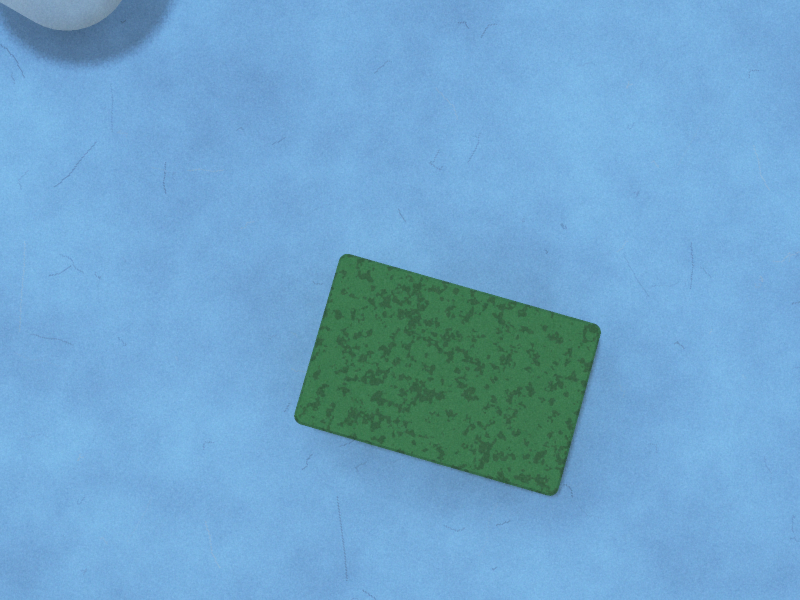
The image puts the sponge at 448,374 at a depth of 0.384 meters.
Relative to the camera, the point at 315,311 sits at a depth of 0.420 meters.
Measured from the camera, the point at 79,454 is 0.416 meters away.
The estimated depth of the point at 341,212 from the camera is 0.423 meters.
